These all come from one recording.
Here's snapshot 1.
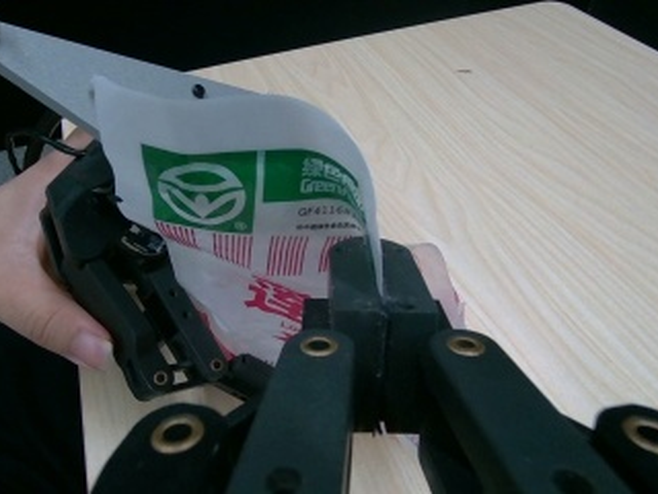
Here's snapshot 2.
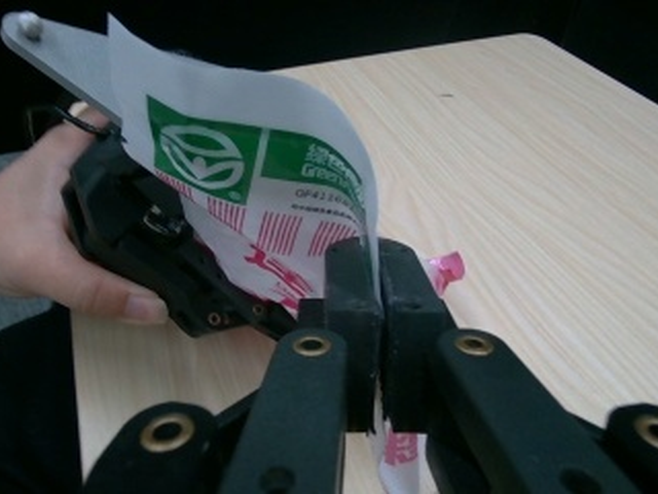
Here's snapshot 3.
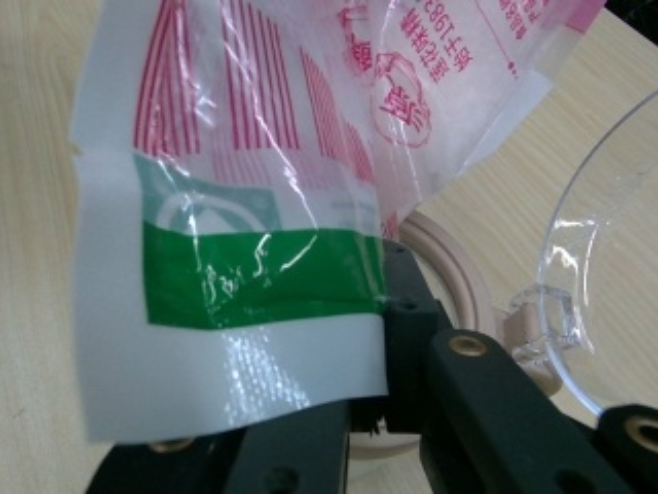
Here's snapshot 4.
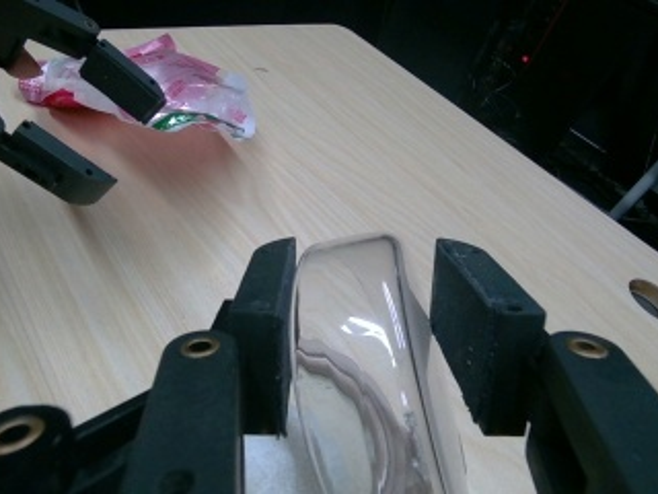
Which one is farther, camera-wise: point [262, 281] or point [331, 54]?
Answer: Point [331, 54]
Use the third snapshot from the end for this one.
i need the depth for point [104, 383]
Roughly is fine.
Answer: ~0.25 meters
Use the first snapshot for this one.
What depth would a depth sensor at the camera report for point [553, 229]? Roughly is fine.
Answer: ~0.31 meters
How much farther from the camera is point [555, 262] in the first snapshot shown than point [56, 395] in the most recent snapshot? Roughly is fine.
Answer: 0.08 meters
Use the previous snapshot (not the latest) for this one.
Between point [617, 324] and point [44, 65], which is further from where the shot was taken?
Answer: Point [44, 65]
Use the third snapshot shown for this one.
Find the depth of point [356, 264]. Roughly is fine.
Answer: ~0.08 meters
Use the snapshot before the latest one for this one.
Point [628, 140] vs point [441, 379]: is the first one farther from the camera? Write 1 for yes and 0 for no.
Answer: 1
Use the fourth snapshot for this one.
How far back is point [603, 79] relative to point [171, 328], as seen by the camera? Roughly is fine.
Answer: ~1.15 meters
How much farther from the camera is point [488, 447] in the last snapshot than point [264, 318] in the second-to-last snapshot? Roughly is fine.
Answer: 0.19 meters
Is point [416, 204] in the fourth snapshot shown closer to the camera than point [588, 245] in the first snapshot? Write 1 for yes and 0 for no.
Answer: 0
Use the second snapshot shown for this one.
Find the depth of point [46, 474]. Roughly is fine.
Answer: ~0.28 meters
